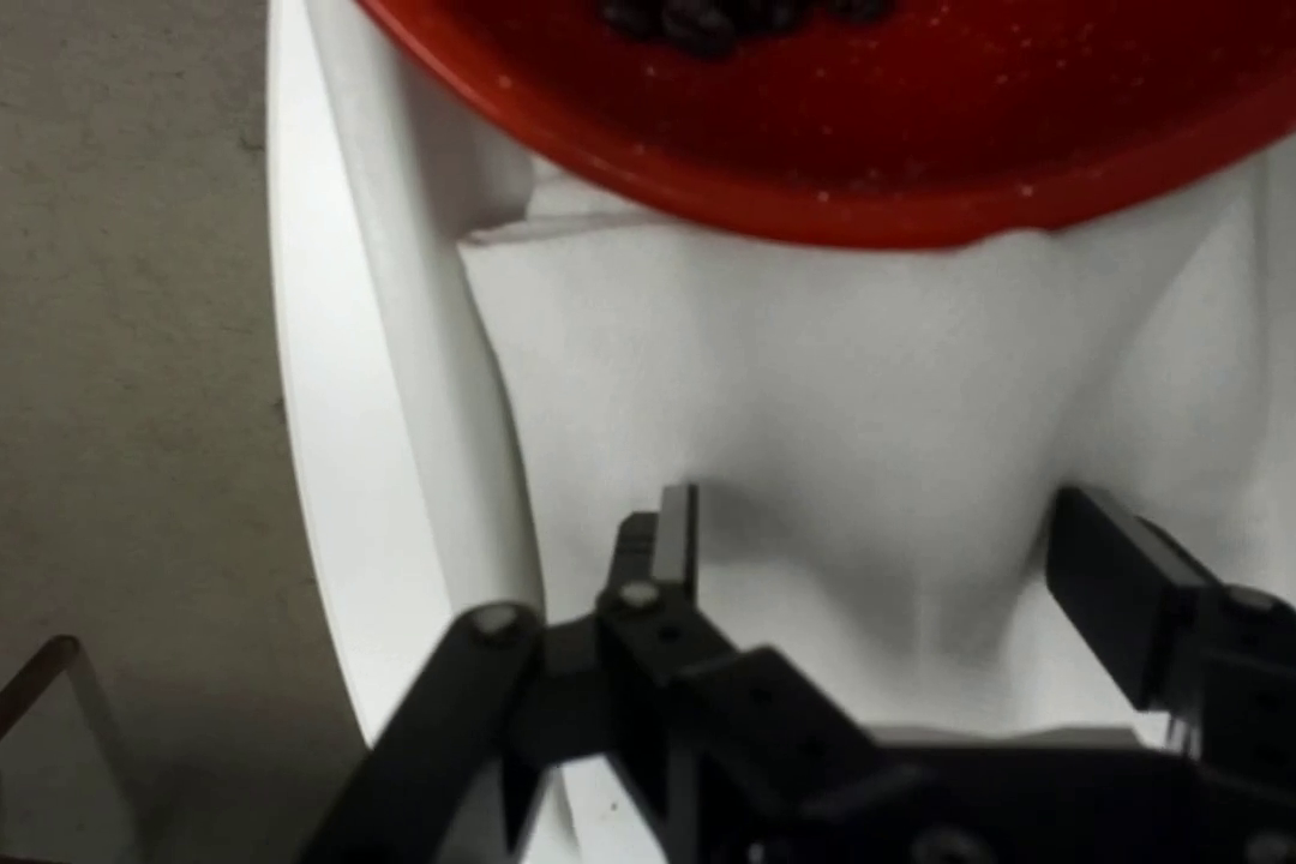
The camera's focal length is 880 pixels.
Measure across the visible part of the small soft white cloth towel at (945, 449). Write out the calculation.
True span ≈ 13.8 cm
Edge pixels: (521, 449), (1258, 449)
Span in pixels = 1258 - 521 = 737 px
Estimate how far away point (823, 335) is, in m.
0.148
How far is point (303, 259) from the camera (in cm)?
19.1
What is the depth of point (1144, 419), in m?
0.156
